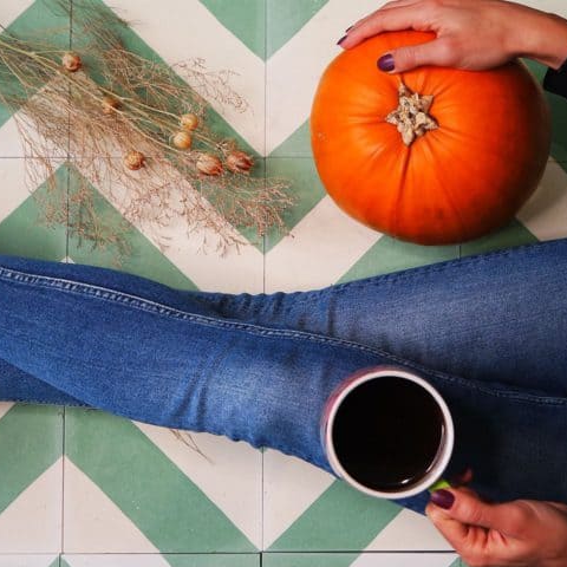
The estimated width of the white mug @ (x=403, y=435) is 97mm.
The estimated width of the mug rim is 92mm.
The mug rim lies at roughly 796mm from the camera.
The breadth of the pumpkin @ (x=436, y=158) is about 202mm.
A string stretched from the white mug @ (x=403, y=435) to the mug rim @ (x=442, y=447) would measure 34mm.
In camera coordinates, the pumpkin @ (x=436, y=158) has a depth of 933mm.
